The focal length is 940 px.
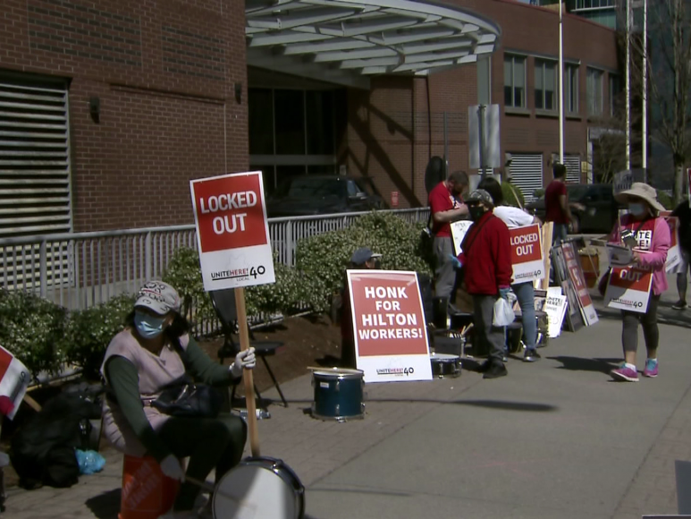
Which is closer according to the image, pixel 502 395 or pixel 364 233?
pixel 502 395

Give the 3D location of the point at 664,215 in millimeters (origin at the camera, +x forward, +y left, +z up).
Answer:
(12590, -4227, 586)

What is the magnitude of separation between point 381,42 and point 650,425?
14.5 metres

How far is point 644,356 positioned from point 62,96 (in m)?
7.36

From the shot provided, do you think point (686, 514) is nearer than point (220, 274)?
Yes

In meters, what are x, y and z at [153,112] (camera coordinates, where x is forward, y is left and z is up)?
(12.36, 2.53, 1.94)

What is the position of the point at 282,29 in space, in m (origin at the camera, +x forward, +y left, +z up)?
(18.37, 1.24, 4.49)

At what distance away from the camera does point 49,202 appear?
11050mm

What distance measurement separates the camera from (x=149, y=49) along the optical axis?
12.3m

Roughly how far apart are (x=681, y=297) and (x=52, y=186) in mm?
9041

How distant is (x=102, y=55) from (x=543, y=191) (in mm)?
27086

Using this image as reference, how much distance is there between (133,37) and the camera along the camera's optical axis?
12.0m

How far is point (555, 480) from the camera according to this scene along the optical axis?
240 inches

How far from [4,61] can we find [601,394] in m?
7.11

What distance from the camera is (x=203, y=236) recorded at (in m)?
5.86

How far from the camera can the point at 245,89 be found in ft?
46.6

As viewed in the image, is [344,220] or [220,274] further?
[344,220]

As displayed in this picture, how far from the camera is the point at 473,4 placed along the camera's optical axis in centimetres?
3308

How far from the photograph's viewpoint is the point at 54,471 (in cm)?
589

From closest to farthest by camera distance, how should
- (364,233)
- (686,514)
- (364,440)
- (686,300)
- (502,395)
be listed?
(686,514)
(364,440)
(502,395)
(364,233)
(686,300)

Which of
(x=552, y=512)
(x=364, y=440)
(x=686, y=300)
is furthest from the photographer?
(x=686, y=300)

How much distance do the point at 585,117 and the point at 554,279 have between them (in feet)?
101

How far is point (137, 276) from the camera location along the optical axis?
29.8ft
